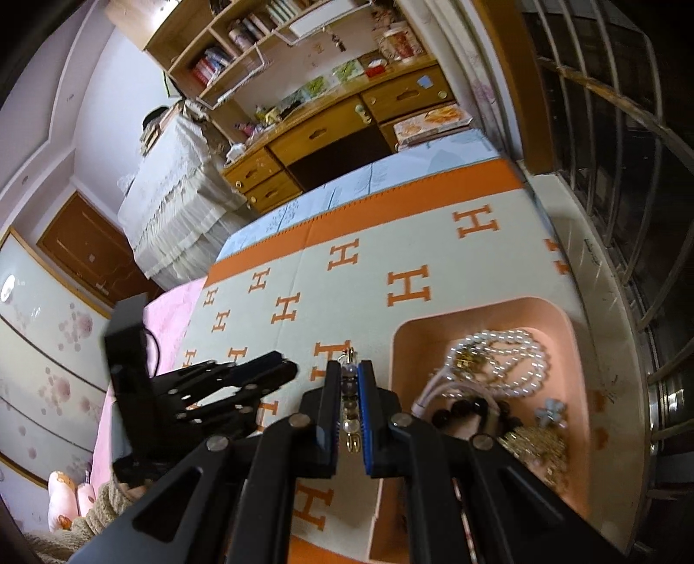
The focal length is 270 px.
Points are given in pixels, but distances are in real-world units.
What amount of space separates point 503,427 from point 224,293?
0.513 m

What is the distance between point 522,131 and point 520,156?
29.2 centimetres

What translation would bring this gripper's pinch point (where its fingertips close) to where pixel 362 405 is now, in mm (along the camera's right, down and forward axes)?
(4, 2, -38)

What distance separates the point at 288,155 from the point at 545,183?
106.2 centimetres

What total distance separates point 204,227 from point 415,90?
1355mm

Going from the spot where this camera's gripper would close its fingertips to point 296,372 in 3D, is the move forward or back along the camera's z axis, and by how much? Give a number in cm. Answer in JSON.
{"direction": "forward", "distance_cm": 9.7}

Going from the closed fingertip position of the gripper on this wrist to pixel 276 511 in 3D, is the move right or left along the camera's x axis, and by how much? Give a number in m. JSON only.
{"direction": "left", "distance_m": 0.017}

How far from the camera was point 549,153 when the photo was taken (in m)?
0.575

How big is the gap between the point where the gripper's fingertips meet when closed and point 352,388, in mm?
17

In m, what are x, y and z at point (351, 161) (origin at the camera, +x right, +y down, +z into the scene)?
(0.012, -0.665, 1.170)

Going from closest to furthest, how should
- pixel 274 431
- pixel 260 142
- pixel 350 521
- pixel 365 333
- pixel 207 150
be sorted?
pixel 274 431, pixel 350 521, pixel 365 333, pixel 260 142, pixel 207 150

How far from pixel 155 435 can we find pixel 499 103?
1.173 metres

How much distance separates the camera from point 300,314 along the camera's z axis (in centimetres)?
33.3

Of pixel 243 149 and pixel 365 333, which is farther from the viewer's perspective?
pixel 243 149

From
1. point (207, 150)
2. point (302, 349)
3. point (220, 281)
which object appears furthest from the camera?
point (207, 150)

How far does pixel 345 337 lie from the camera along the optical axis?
275mm

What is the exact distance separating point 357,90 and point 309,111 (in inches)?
10.25

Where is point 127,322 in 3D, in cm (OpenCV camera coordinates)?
(-12.4, 1.4, 11.0)

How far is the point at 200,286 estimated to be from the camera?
95.5 centimetres

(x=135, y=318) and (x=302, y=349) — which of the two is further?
(x=302, y=349)

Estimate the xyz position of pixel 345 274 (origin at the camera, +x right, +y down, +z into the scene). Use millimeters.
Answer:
(-4, -30, 329)

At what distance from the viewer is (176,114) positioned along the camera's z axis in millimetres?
1002

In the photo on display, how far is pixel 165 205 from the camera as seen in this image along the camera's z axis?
1.384 metres

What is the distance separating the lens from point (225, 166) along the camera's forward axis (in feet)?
3.919

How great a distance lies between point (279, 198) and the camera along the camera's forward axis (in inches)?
51.30

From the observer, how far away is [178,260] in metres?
1.702

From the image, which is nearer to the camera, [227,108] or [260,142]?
[260,142]
